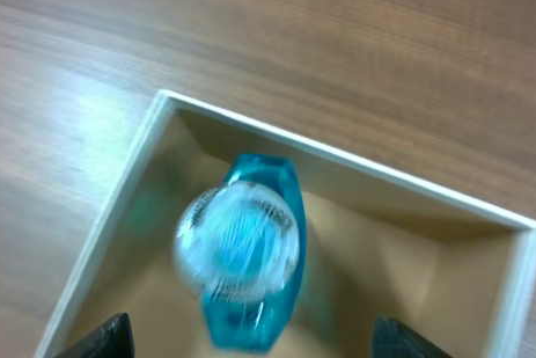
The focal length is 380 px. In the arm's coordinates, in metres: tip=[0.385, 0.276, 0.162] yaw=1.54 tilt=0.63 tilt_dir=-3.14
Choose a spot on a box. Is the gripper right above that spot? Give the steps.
Box: pixel (423, 257)
Spot straight below the gripper: (264, 317)
Gap right in the picture ≈ 0.107 m
Gap up in the picture ≈ 0.025 m
Picture right, in the arm's axes = (cos(yaw), sin(yaw)) = (cos(1.54), sin(1.54)) = (0.031, 1.000)
Picture up, in the arm's axes = (-sin(yaw), cos(yaw)) = (-1.000, 0.031)
Move = gap right × picture right + gap up × picture up = 0.107 × (0.031, 1.000) + 0.025 × (-1.000, 0.031) = (-0.022, 0.108) m
New position = tip + move = (0.385, 0.276) + (-0.022, 0.108) = (0.363, 0.384) m
Distance to move = √((-0.022)² + 0.108²) = 0.110 m
Lined up (within 0.02 m)? 0.110 ≥ 0.02, so no
